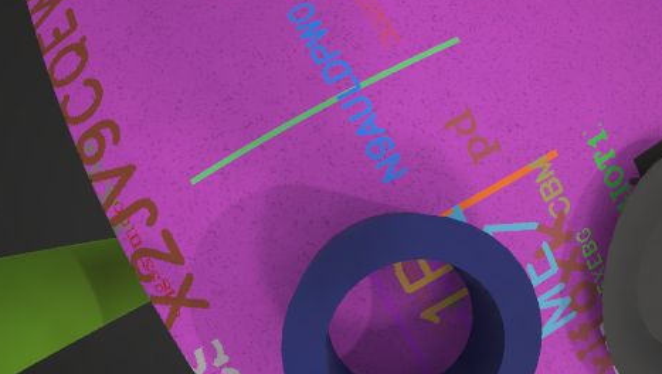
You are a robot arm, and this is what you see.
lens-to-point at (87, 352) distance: 1.120 m
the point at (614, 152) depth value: 0.214 m
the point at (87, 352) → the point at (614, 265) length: 1.366 m
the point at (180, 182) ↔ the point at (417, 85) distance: 0.131 m
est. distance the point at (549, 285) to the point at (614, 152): 0.088 m
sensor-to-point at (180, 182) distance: 0.218 m
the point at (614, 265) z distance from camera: 0.196 m
